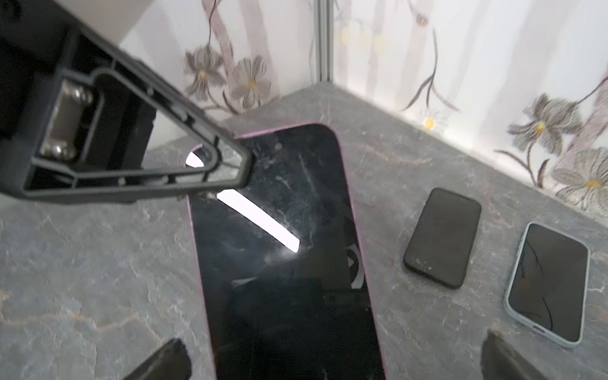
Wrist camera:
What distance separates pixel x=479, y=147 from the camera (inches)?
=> 20.9 in
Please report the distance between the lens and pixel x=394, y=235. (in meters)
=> 0.393 m
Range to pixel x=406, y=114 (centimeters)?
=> 63.4 cm
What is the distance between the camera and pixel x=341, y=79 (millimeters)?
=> 754 mm
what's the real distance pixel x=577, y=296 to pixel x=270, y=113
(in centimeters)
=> 57.5 cm
